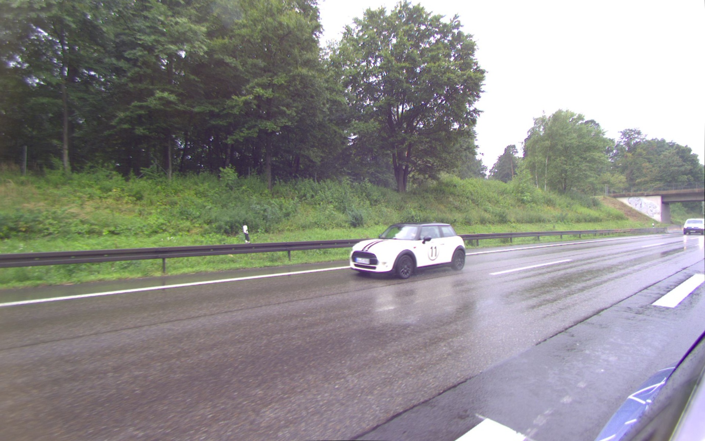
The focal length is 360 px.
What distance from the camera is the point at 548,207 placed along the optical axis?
1475 inches

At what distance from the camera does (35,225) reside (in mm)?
10561

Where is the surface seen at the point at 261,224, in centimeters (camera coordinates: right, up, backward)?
(-358, -32, -1508)

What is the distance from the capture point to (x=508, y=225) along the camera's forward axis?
2686 centimetres

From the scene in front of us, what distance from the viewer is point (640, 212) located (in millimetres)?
55298

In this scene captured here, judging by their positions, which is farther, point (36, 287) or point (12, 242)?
point (12, 242)

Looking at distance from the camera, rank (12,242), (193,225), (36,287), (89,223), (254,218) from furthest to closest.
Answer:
(254,218) > (193,225) > (89,223) > (12,242) > (36,287)

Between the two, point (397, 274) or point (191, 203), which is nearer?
point (397, 274)

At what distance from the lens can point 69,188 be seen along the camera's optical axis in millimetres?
13498

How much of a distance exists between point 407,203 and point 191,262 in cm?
1544

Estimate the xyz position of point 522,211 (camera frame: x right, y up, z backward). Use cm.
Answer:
(1521, 40, -3173)

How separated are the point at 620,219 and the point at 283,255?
4876 centimetres

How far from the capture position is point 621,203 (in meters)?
57.2

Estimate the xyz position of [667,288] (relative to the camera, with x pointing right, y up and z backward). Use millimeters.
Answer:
(6910, -1496, -7878)

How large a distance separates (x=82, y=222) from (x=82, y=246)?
1.47 m

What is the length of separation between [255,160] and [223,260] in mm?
19491

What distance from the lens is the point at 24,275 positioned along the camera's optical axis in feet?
28.3

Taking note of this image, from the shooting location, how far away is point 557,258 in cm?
1376

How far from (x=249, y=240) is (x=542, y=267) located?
919 centimetres

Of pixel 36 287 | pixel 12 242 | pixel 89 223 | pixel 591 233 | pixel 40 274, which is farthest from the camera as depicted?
pixel 591 233

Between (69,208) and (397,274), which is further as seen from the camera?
(69,208)

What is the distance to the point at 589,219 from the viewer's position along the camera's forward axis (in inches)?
1562

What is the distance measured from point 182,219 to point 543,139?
152 ft
